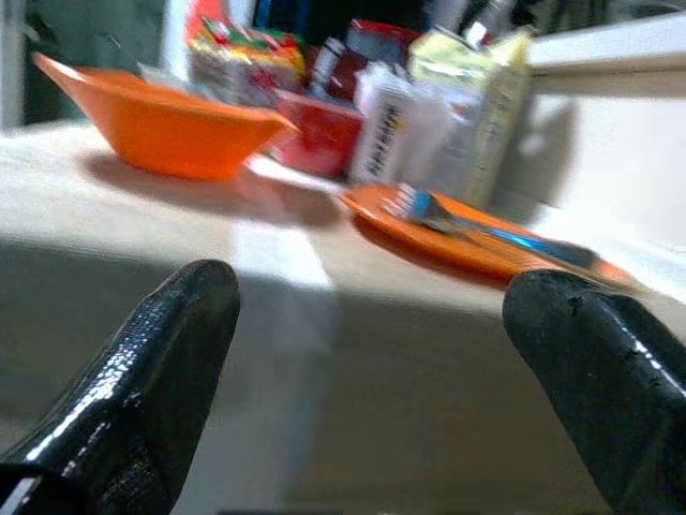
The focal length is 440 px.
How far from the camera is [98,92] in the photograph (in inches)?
10.93

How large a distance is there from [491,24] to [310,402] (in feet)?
2.046

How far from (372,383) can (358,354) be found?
0.068 ft

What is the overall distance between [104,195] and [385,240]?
17.9 centimetres

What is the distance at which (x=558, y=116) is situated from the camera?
587mm

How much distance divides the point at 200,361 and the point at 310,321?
130 mm

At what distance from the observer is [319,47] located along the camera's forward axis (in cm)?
65.7

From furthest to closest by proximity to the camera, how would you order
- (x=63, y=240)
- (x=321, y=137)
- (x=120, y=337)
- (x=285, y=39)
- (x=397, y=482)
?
(x=285, y=39), (x=321, y=137), (x=397, y=482), (x=63, y=240), (x=120, y=337)

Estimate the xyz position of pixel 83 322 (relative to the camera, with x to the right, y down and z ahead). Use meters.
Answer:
(-0.110, 0.029, 0.183)

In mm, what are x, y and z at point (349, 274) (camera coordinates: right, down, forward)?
(4, 11, 223)

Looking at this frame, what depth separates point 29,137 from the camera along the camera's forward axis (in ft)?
1.111

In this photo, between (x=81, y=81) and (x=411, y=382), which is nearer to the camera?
(x=411, y=382)

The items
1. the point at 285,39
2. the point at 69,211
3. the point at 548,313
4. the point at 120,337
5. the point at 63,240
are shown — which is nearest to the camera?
the point at 120,337

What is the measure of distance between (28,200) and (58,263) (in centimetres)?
5.8

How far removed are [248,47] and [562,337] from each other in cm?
63.8

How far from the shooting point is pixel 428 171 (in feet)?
1.925

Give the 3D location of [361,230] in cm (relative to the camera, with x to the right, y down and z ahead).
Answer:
(1.4, -1.7, 32.0)

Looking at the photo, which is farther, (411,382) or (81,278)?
(411,382)

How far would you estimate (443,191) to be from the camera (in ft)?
1.932

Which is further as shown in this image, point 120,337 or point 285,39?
point 285,39

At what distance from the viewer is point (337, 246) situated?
0.877 feet

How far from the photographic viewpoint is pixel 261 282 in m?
0.195

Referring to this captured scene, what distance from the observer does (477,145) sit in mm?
567
